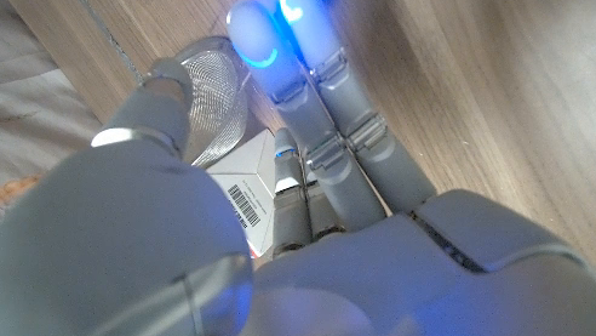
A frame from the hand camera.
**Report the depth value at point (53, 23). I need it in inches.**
approx. 19.5 in

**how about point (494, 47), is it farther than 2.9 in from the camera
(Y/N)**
Y

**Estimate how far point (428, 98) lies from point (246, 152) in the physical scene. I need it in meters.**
approx. 0.165 m

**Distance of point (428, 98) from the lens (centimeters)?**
approx. 17.6 cm

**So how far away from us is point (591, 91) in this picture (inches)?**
approx. 4.9 in

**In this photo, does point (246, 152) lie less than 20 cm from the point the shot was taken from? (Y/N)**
N

